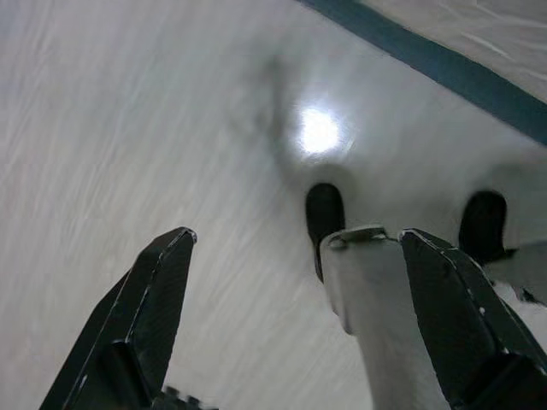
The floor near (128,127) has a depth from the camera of 63 cm.
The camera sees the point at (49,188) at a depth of 67 cm.
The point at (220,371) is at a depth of 73 cm.
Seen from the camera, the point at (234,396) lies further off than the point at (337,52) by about 17 cm.
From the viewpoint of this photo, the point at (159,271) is 8 cm away.
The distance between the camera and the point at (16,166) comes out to 67 cm.
